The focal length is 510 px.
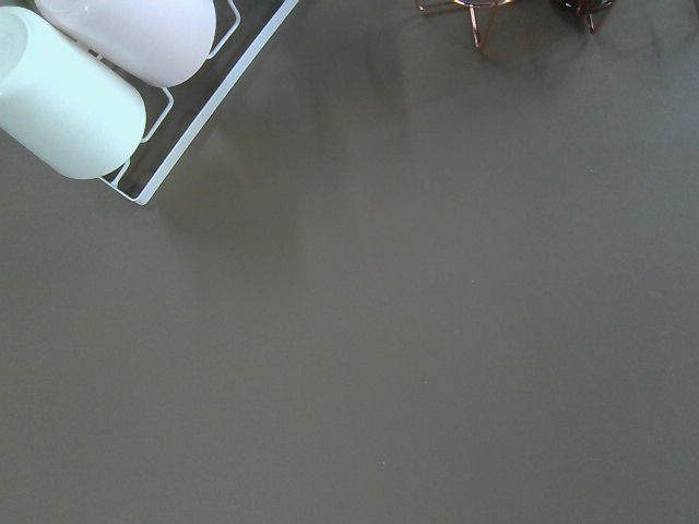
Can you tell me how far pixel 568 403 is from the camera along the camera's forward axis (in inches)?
14.28

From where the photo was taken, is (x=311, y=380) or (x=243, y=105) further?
(x=243, y=105)

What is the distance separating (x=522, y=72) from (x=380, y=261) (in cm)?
18.7

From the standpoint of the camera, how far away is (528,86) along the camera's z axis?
0.398m

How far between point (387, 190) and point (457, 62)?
0.118 meters

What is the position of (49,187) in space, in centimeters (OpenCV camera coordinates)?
(-25.0, -6.5, 42.2)

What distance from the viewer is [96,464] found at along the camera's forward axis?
15.22 inches

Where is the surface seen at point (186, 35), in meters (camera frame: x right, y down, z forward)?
(-0.102, -0.143, 0.317)

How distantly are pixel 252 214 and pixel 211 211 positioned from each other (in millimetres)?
34

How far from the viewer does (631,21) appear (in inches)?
15.67

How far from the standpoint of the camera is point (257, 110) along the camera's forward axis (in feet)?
1.366

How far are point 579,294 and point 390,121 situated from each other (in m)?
0.195

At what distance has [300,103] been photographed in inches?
16.29

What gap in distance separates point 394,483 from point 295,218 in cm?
21.0

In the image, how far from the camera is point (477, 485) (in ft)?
1.182

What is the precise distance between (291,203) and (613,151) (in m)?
0.250

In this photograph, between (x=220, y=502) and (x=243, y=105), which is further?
(x=243, y=105)

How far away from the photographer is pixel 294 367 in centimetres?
38.4

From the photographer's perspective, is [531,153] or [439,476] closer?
[439,476]

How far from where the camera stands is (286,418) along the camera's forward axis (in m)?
0.379

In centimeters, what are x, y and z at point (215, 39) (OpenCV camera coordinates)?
(-11.2, -18.8, 42.3)
